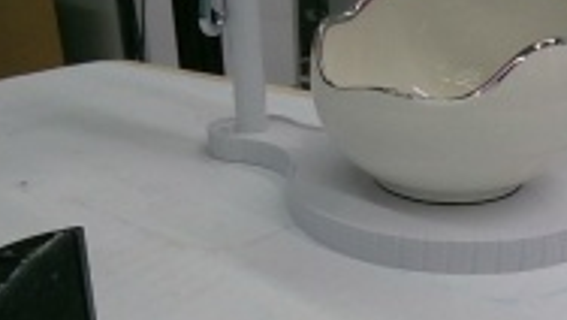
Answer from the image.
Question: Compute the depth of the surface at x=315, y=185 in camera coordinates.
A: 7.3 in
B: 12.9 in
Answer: B: 12.9 in

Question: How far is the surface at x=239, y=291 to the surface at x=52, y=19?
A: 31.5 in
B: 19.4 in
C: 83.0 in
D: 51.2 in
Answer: C: 83.0 in

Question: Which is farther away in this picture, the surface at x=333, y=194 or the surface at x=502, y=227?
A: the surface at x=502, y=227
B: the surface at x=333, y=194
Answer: B: the surface at x=333, y=194

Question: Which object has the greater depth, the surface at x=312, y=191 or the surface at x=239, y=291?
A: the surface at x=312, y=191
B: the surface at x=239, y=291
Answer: A: the surface at x=312, y=191

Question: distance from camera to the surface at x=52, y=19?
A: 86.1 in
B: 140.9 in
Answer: A: 86.1 in

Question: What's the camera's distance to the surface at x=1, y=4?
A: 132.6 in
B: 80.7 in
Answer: B: 80.7 in

